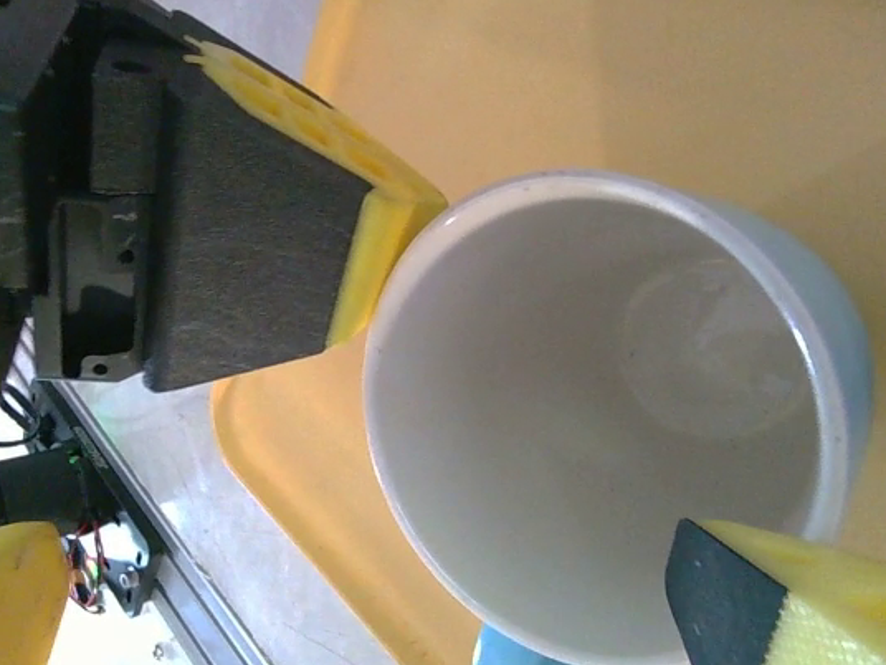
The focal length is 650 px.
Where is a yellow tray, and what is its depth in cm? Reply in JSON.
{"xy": [708, 60], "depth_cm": 17.9}
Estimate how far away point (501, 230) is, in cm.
11.5
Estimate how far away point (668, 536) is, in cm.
14.3
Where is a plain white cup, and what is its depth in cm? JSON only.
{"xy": [609, 358], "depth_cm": 18.6}
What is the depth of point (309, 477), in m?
0.305
